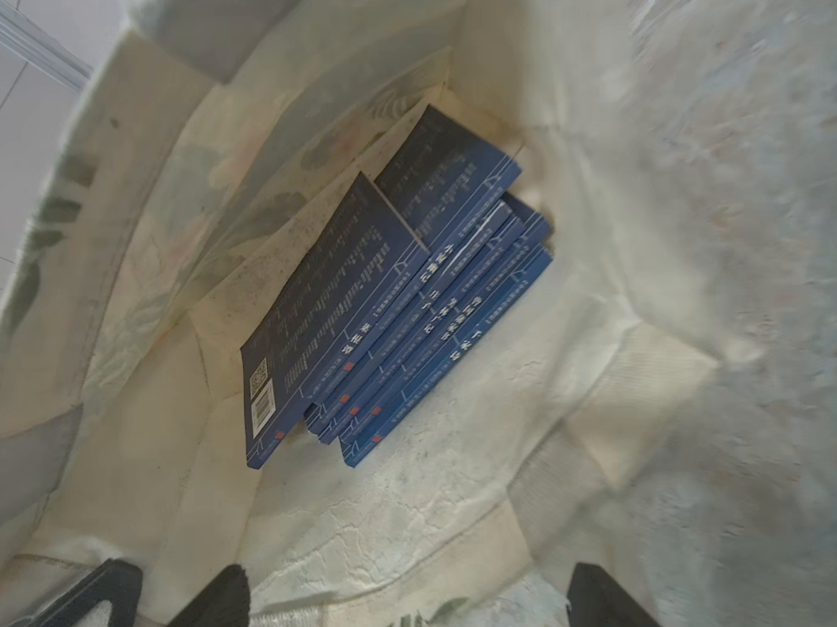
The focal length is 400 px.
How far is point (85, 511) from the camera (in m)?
0.18
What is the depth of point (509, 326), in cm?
22.9
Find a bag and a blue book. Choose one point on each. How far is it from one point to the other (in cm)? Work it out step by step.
Bag: at (267, 82), depth ≈ 12.3 cm
Blue book: at (367, 255), depth ≈ 26.4 cm
Offset in the image plane ≈ 2.5 cm
Depth offset = 26.4 - 12.3 = 14.1 cm
Straight-line distance = √(offset in the image plane² + depth offset²) = √(2.5² + 14.1²) = 14.3 cm
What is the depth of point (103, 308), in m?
0.13
